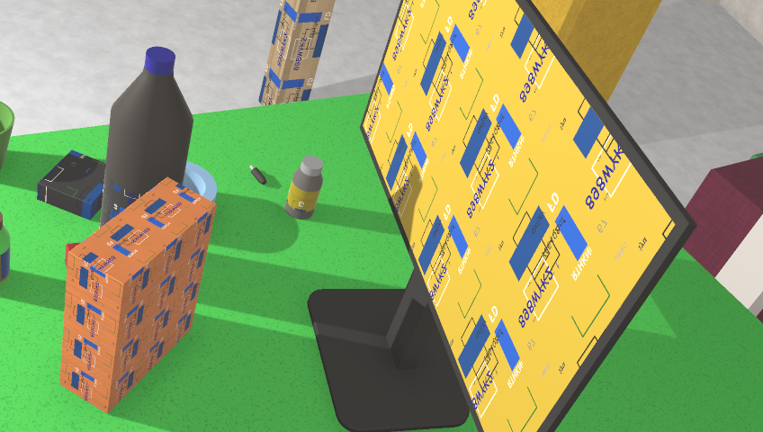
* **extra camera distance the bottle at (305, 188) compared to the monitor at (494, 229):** 0.373 m.
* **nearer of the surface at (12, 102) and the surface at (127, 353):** The surface at (127, 353).
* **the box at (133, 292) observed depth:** 0.817 m.
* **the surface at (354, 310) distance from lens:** 1.117 m.
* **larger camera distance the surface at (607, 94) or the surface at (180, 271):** The surface at (607, 94).
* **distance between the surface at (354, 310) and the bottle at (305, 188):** 0.194 m.
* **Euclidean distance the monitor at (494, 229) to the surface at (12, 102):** 2.162 m.
